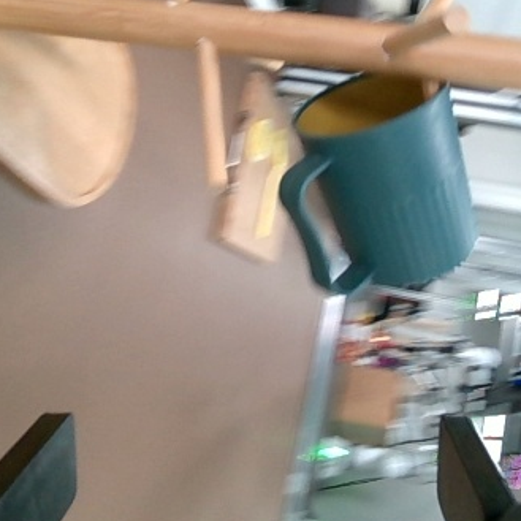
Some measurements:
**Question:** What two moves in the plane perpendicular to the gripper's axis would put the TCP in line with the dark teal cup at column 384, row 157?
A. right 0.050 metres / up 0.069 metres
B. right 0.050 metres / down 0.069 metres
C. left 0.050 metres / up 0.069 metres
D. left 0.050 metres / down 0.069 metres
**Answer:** A

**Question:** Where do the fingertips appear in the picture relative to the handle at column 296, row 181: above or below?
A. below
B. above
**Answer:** A

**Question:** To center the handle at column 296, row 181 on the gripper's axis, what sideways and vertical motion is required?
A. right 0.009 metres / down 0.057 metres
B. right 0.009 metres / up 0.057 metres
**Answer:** B

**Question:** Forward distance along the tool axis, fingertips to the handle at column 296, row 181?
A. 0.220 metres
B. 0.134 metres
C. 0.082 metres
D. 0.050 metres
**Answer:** B

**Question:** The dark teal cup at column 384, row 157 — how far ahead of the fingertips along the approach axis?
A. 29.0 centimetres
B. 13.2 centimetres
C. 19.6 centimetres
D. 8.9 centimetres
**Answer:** B

